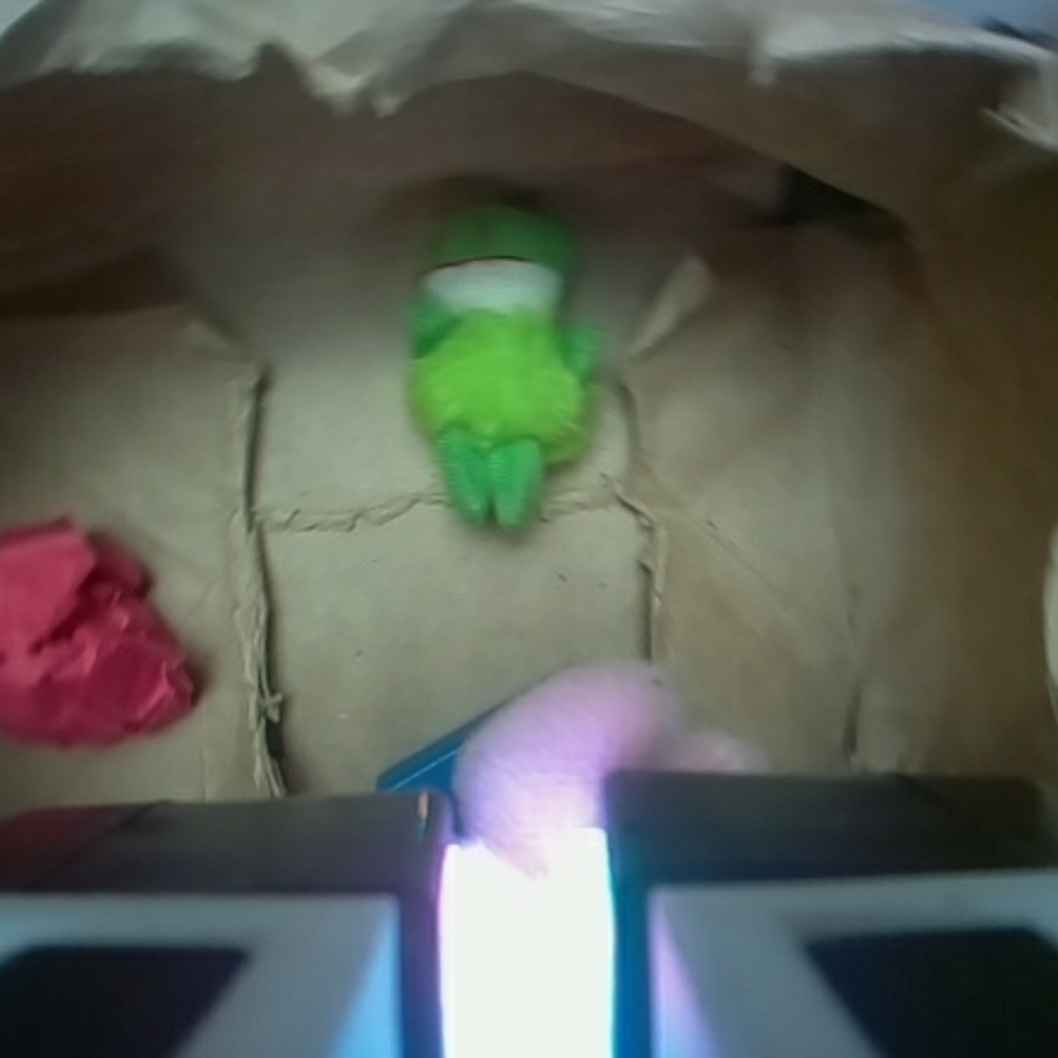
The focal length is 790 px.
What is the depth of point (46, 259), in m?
0.208
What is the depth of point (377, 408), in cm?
22.0
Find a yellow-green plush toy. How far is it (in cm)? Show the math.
Position in the image: (501, 396)
Edges: (498, 522), (509, 207)
Span in pixels = √((509 − 498)² + (522 − 207)²) = 315 px
Actual span ≈ 7.5 cm
Depth = focal length × actual span ÷ span in pixels = 790 × 7.5 ÷ 315 = 18.8 cm
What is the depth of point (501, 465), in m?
0.188
